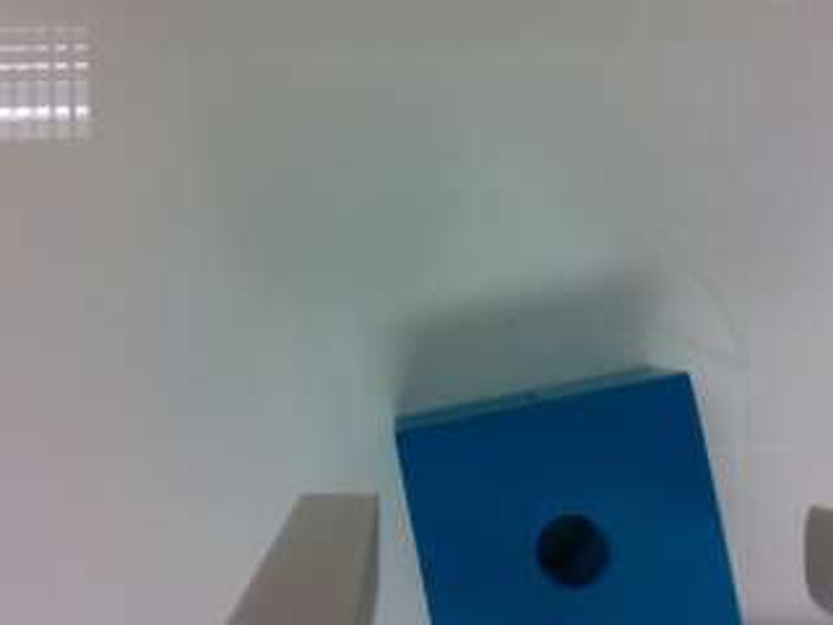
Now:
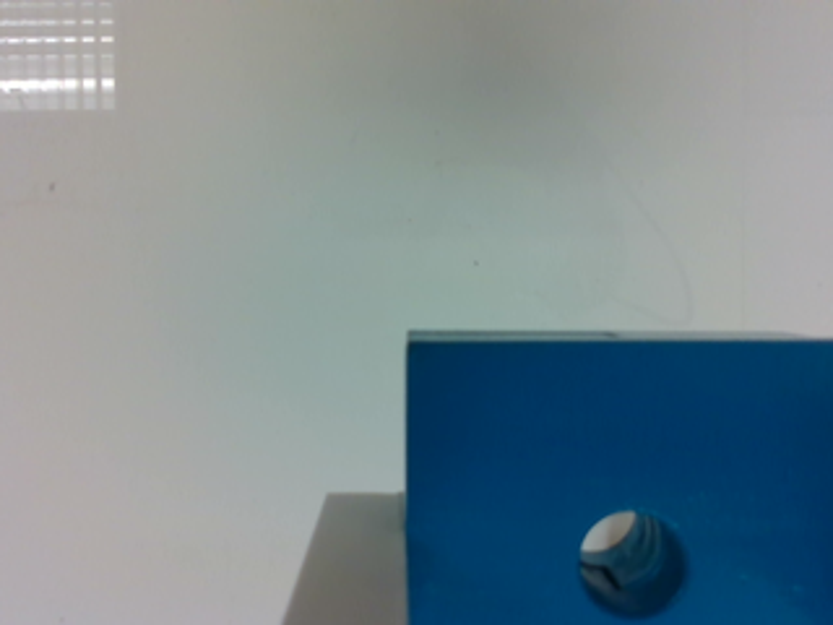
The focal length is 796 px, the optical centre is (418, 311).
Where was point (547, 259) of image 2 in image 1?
[547, 285]
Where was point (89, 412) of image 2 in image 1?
[65, 458]
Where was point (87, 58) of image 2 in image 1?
[60, 85]
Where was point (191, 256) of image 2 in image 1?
[172, 290]
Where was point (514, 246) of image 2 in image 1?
[511, 272]
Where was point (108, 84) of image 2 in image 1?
[82, 112]
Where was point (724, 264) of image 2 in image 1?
[731, 287]
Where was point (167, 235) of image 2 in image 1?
[147, 268]
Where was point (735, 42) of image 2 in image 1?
[735, 59]
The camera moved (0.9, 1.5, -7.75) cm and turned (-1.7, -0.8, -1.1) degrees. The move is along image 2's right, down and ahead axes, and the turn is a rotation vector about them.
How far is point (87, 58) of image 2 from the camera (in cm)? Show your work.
Same point in image 1: (60, 85)
Lens distortion: small
With the camera's turn undone = (60, 85) rotated by (1.7, 0.8, 1.1) degrees = (75, 54)
Disparity in x = 75 - 87 = -12 px
Pixels from centre = 75 - 418 = -343 px
Depth = (focal length * move right - pixels from centre * move ahead) / disparity = (796 * 0.9 - (-343) * (-7.75)) / (-12) = (716.4 - 2658.25) / (-12) = -1941.85 / (-12) = 161.8 cm
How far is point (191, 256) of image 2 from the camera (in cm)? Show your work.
Same point in image 1: (172, 290)
Lens distortion: small
With the camera's turn undone = (172, 290) rotated by (1.7, 0.8, 1.1) degrees = (184, 262)
Disparity in x = 184 - 191 = -7 px, too small to triangulate
Estimated depth ~ 161.2 cm
